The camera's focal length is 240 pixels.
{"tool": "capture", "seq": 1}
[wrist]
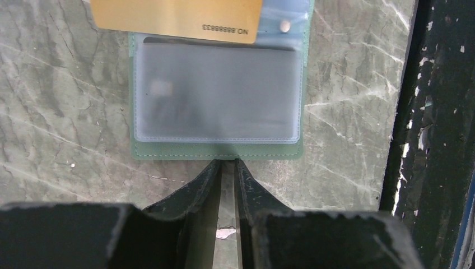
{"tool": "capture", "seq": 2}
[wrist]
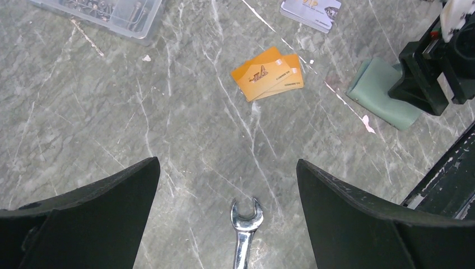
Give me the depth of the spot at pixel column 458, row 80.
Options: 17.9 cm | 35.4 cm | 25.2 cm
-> 25.2 cm
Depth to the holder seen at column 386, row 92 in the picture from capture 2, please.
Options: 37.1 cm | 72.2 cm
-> 37.1 cm
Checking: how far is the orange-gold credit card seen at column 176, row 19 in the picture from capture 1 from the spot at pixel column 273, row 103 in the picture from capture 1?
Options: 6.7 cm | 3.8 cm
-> 6.7 cm
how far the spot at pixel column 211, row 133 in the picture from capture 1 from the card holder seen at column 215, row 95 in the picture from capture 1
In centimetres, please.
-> 2.1 cm
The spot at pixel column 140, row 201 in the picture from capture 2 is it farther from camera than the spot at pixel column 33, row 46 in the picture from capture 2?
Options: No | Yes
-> No
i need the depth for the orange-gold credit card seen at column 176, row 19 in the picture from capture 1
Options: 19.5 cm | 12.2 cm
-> 12.2 cm
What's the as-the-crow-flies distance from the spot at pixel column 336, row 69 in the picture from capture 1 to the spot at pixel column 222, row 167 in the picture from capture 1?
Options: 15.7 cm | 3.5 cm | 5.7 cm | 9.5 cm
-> 9.5 cm
